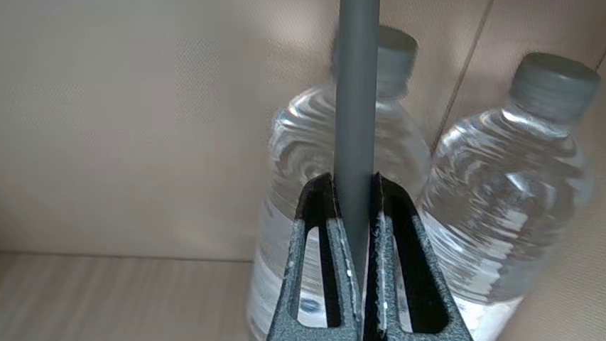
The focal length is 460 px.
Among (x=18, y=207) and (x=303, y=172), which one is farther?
(x=18, y=207)

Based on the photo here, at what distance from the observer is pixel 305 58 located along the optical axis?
26.2 cm

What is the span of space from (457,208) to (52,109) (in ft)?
0.778

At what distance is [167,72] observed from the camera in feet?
0.887

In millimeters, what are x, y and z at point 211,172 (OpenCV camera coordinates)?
(-61, 2, 308)

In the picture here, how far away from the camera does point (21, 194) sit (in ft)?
1.003

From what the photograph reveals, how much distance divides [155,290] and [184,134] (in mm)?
107

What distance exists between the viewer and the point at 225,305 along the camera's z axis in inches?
11.78

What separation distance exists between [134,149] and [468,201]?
0.676 feet

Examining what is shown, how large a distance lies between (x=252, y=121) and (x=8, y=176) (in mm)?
163

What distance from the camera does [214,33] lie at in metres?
0.257

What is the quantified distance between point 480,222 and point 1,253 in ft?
1.041

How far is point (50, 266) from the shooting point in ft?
1.036

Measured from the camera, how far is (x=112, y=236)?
12.87 inches

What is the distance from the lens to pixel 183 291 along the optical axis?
30.6 centimetres

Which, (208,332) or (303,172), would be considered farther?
(208,332)

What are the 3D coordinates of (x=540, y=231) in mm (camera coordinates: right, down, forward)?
(104, 27, 197)

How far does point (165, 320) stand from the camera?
285 mm

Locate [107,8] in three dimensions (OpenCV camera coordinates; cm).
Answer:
(-10.3, -8.5, 25.0)
